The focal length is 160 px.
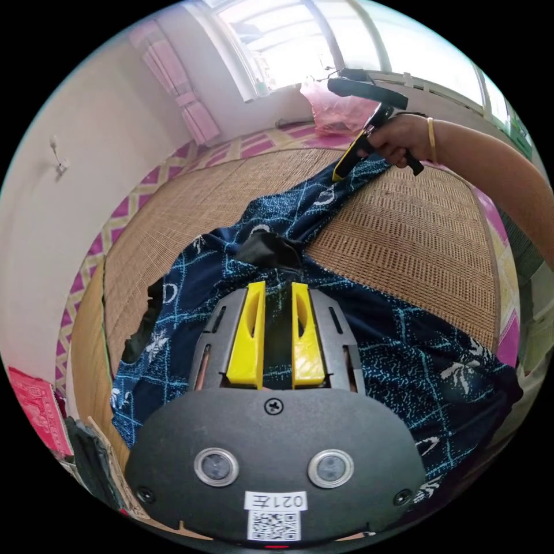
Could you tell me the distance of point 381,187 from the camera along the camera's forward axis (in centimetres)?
27.2

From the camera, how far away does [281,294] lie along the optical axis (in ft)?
0.733

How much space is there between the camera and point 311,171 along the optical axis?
14.73 inches

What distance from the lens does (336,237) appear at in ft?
0.820

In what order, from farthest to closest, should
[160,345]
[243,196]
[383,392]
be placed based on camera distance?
[243,196], [160,345], [383,392]

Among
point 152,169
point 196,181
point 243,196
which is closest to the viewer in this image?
point 243,196

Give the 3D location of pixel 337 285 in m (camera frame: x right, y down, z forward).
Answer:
(0.077, 0.005, 0.210)

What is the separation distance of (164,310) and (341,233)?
37.7cm

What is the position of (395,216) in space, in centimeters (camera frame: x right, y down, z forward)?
(20.3, -11.5, 23.0)

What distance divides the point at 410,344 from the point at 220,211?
1.648 feet

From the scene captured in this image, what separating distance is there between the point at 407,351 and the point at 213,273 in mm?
322

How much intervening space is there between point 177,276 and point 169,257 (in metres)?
0.143

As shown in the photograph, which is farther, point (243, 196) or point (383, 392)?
point (243, 196)

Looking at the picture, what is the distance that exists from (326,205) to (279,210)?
0.313 feet

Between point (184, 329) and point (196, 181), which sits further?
point (196, 181)

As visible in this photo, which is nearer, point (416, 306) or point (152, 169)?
point (416, 306)

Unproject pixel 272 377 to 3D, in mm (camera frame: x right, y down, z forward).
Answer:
(-8, 116, 179)

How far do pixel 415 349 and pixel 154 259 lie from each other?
0.667 metres

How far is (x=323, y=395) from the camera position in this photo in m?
0.049

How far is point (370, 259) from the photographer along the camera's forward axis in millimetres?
212

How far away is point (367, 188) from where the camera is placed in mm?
280

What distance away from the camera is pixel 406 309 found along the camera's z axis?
0.166 metres

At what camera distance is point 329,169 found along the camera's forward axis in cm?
33.1
